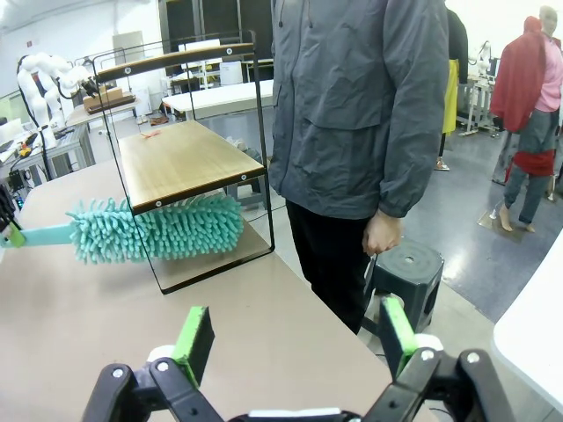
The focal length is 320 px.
* **spatial distance the shelf near (x=176, y=163) to the spot at pixel (x=210, y=372):** 33.7 centimetres.
* **the shelf near (x=176, y=163) distance to camera:** 51.1 centimetres.
* **distance camera to the spot at pixel (x=142, y=301):** 46.6 centimetres.
* **distant one of the spot at pixel (x=163, y=81), the spot at pixel (x=209, y=267):** The spot at pixel (x=163, y=81).
* **Euclidean distance the spot at pixel (x=209, y=267) to the spot at pixel (x=211, y=77):** 550.0 centimetres.
* **the spot at pixel (x=351, y=410) depth:** 30.6 centimetres.
* **more distant: the spot at pixel (x=164, y=323) or the spot at pixel (x=210, y=372):** The spot at pixel (x=164, y=323).
